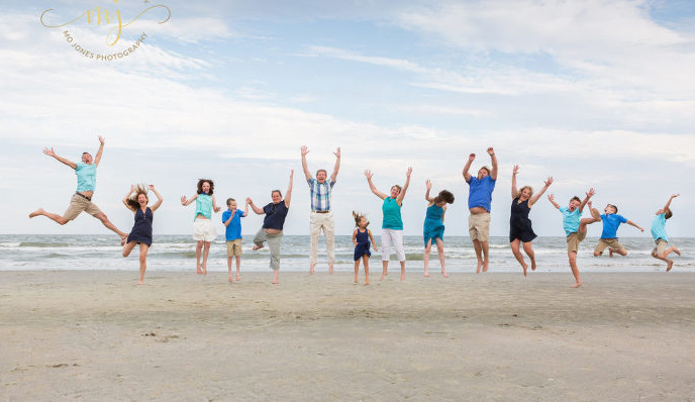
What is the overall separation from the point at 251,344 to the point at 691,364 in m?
3.74

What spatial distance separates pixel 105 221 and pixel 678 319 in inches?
422

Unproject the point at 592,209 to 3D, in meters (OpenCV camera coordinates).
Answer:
(4.33, 0.15, 9.70)

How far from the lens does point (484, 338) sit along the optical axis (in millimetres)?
5413

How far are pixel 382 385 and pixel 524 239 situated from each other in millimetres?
7983

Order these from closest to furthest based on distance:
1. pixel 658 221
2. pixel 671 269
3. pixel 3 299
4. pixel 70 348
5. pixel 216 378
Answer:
pixel 216 378 < pixel 70 348 < pixel 3 299 < pixel 658 221 < pixel 671 269

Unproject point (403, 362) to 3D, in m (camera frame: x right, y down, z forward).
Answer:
(0.45, 1.31, 4.46)

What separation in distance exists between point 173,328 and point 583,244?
4349cm

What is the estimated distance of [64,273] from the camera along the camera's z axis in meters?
13.4

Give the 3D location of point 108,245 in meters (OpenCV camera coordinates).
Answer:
(-15.87, 2.99, 36.09)

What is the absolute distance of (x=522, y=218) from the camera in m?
11.0

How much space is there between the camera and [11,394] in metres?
3.58

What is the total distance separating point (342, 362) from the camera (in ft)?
14.6

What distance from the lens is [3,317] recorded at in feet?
21.2

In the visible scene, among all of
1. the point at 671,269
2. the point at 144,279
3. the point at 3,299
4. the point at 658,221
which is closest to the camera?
the point at 3,299

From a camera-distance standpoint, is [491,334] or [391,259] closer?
[491,334]

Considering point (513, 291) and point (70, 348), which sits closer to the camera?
point (70, 348)

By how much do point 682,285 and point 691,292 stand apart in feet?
4.74

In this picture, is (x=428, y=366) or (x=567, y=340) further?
(x=567, y=340)

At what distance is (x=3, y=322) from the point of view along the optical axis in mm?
6112

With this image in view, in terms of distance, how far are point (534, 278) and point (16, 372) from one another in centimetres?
1059

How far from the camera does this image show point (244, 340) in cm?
522

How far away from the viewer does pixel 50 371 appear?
4.13 metres
